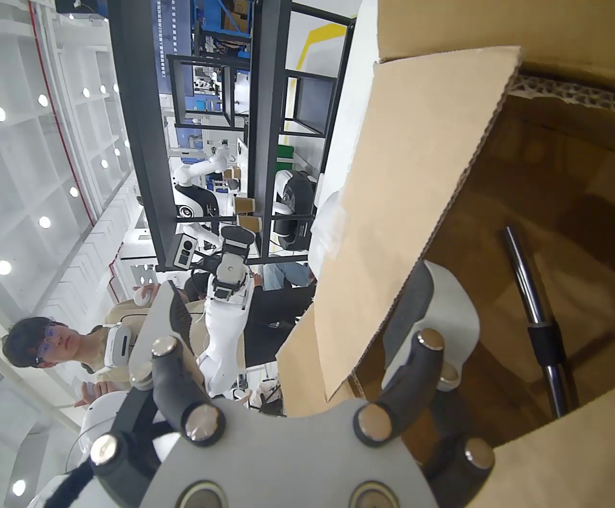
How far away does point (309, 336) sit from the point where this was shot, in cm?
27.9 cm
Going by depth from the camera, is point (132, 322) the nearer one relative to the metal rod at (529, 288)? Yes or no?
no
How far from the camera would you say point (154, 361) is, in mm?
77 mm
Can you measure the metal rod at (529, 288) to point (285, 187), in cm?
160.4 cm
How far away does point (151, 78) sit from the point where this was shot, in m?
0.632 m
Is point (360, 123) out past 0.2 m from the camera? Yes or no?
yes
